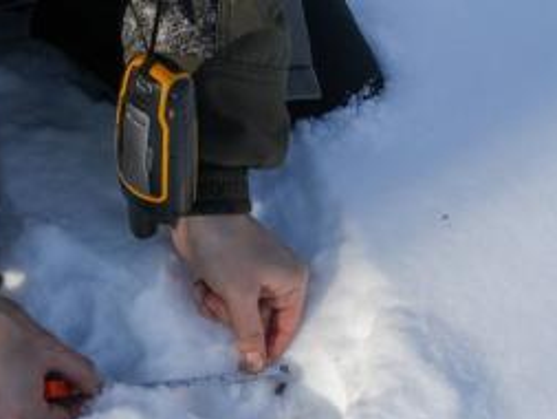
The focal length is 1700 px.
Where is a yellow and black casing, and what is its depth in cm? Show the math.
Location: (157, 142)
Endpoints: (155, 56), (157, 228)
Span in pixels = √((157 − 155)² + (228 − 56)²) = 172 px
Physical span ≈ 13.6 cm
Depth = focal length × physical span ÷ span in pixels = 1700 × 13.6 ÷ 172 = 134.4 cm
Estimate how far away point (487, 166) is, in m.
1.502
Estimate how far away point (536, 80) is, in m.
1.561
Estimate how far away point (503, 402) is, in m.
1.345
